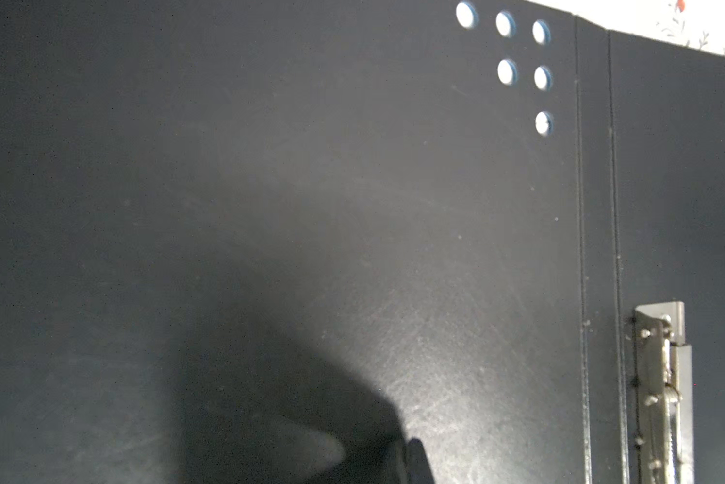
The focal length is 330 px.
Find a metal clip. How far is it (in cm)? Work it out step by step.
Location: (663, 353)
Edge pixels: (639, 432), (693, 432)
Span in pixels = 693 − 639 = 54 px
Real span ≈ 2.2 cm
Depth = focal length × real span ÷ span in pixels = 330 × 2.2 ÷ 54 = 13.4 cm
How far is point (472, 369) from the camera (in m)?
0.106
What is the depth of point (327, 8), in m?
0.092
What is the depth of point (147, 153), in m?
0.077
